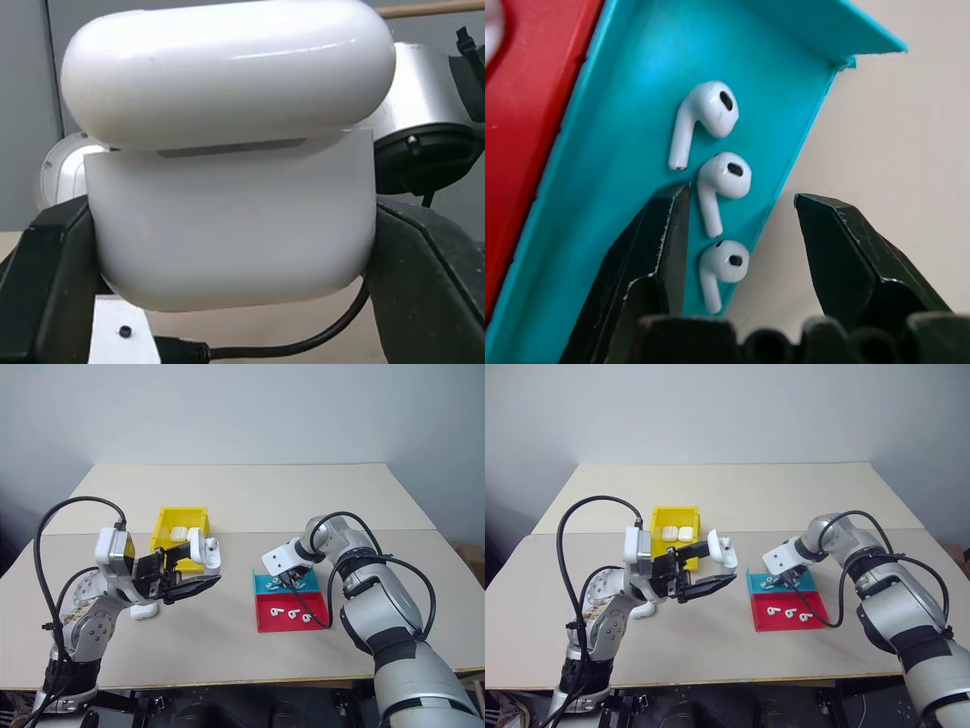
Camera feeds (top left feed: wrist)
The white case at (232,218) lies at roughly nine centimetres from the camera.
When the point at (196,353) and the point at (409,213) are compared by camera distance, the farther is the point at (196,353).
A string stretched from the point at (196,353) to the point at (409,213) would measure twenty-one centimetres.
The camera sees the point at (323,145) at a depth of nine centimetres.
